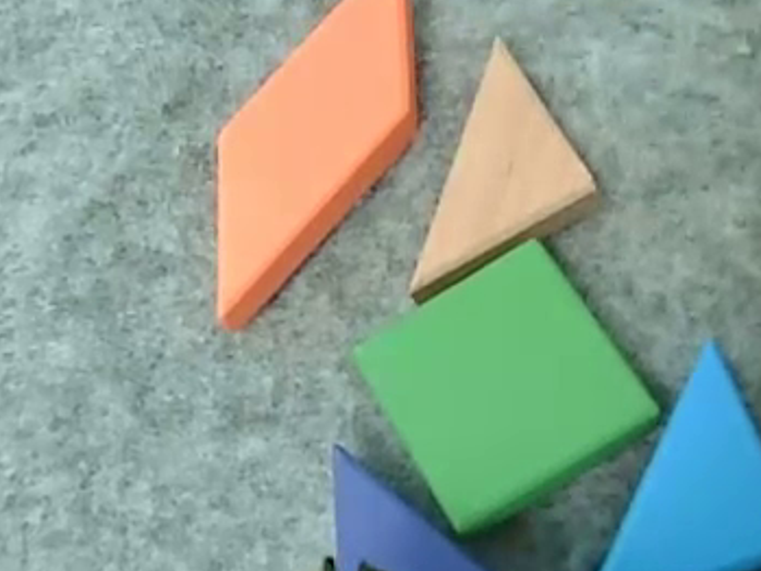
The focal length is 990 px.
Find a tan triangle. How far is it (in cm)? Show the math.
Pixel: (502, 175)
Endpoints: (451, 168), (585, 215)
Apparent size = √((585 − 451)² + (215 − 168)²) = 142 px
Physical size ≈ 2.4 cm
Distance from the camera = focal length × physical size / apparent size = 990 × 2.4 / 142 = 16.7 cm
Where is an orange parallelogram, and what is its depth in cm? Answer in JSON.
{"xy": [312, 129], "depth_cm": 17.2}
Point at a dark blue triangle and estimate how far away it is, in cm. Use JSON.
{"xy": [430, 559], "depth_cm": 13.7}
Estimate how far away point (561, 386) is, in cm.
14.7
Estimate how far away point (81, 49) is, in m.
0.189
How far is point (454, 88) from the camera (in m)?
0.175
